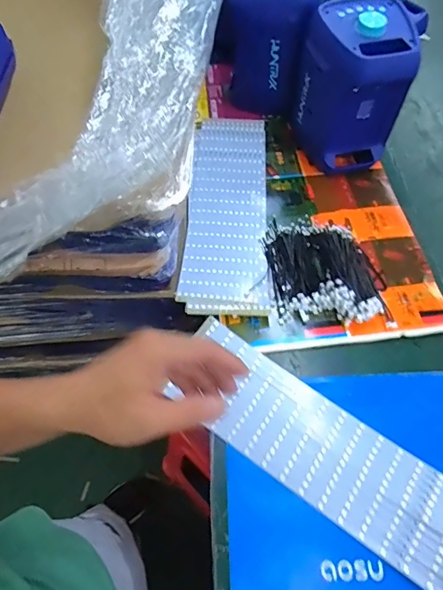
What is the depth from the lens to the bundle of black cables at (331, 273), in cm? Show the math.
Edges: (269, 277), (382, 277)
Real span across the line of sight ≈ 18.8 cm
Span in pixels = 382 - 269 = 113 px
Focal length ≈ 420 px
Distance from the camera = focal length × real span / span in pixels = 420 × 18.8 / 113 = 69.9 cm
